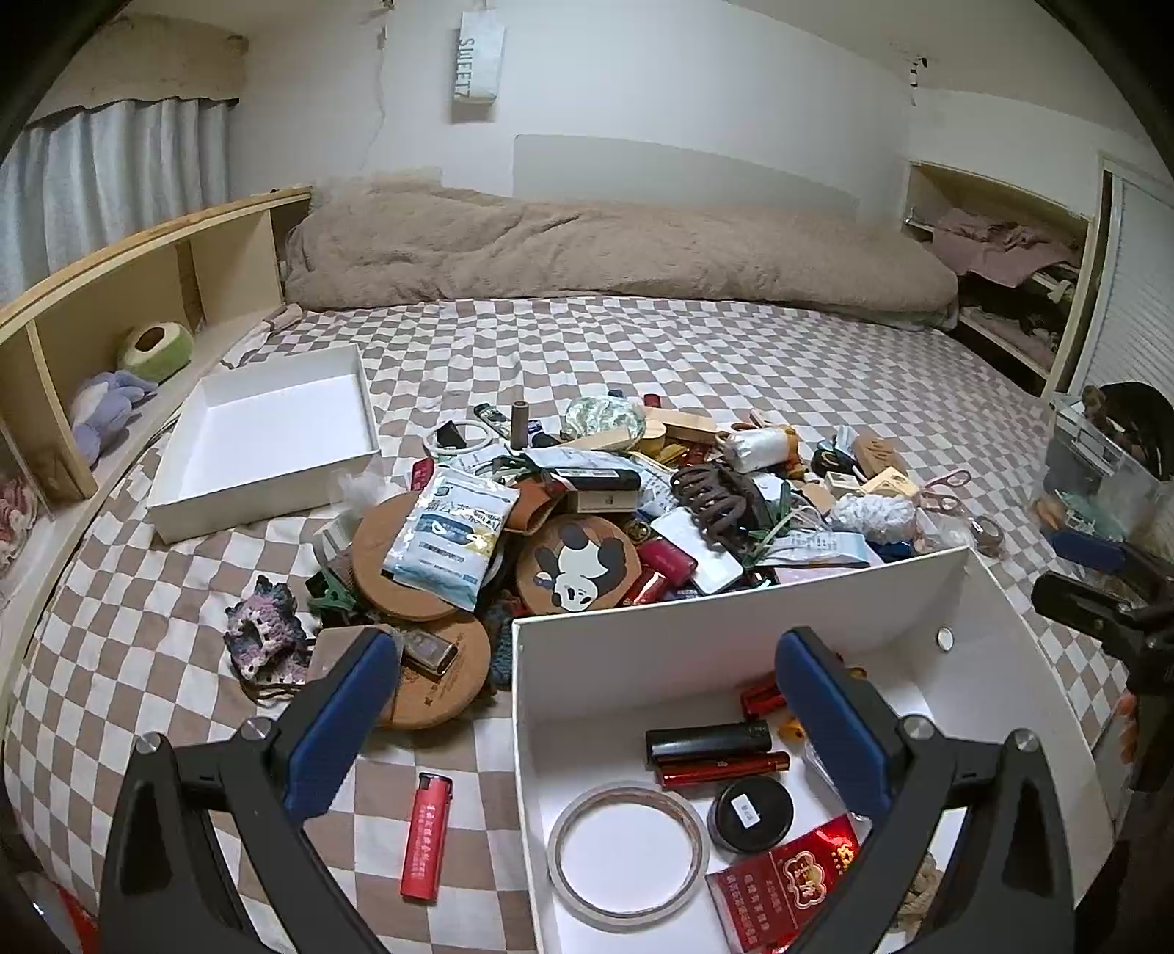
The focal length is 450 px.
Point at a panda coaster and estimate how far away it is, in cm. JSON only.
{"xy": [580, 564], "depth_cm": 34.7}
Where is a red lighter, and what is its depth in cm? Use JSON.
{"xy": [430, 809], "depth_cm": 20.2}
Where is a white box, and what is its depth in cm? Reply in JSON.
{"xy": [263, 435], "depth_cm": 48.0}
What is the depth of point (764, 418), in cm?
58.9
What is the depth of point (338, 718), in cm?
7.6
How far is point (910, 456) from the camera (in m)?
0.544
